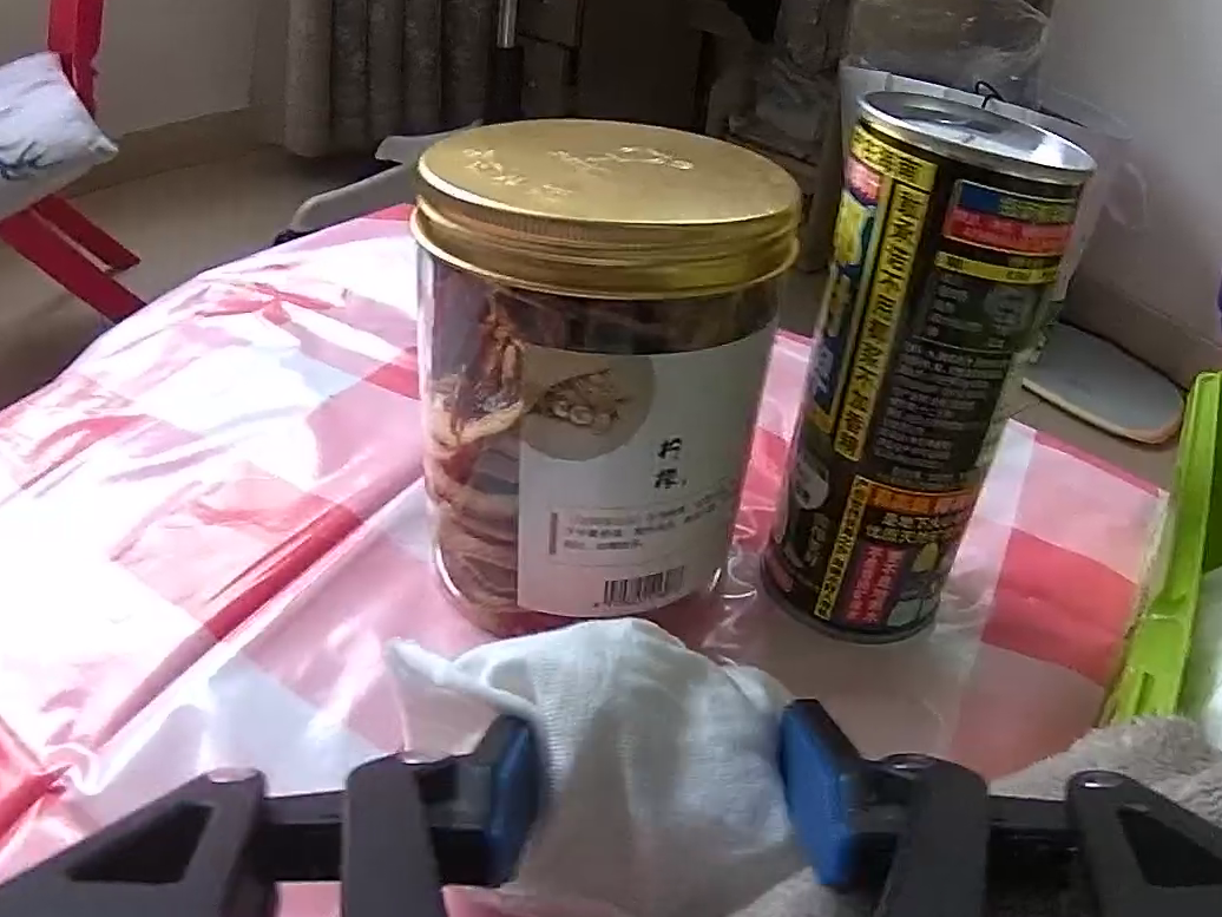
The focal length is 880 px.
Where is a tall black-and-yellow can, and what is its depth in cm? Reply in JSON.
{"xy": [956, 218], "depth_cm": 15.5}
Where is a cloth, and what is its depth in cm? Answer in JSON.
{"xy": [661, 831], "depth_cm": 11.6}
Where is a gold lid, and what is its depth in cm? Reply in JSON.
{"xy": [576, 208], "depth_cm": 14.7}
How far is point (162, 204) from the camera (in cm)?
116.9
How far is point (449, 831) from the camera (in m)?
0.089
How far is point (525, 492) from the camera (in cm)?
18.0
